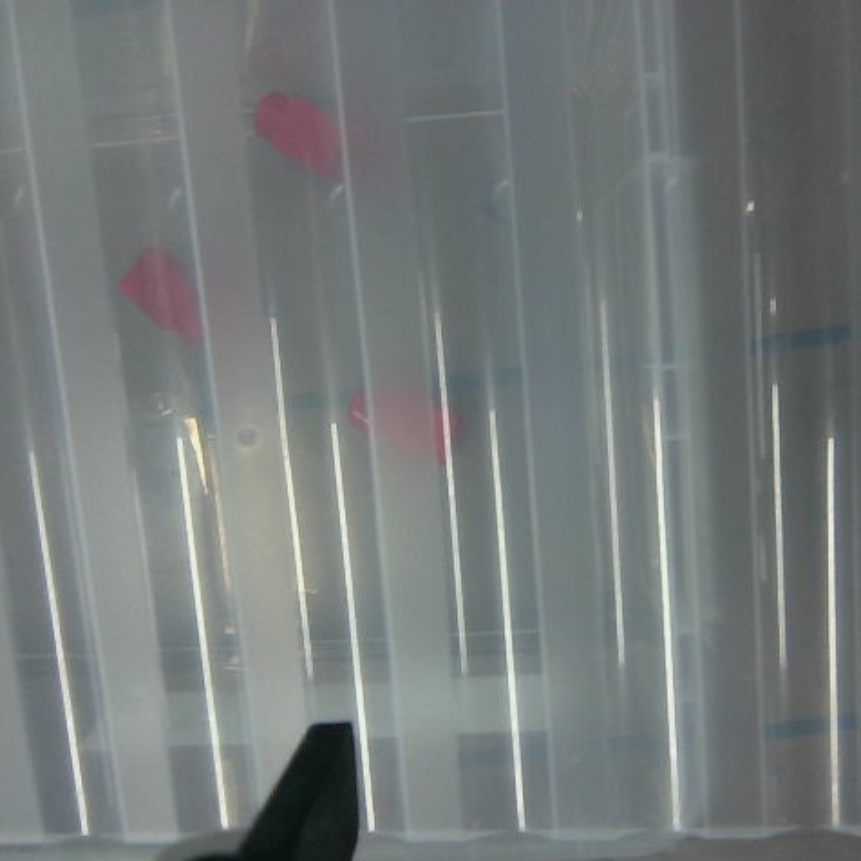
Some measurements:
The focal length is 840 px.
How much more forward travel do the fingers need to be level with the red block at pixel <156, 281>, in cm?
17.8 centimetres or so.
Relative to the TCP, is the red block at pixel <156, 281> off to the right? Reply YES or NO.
NO
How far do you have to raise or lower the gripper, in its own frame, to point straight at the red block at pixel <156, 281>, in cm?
Move the gripper 10.2 centimetres up.
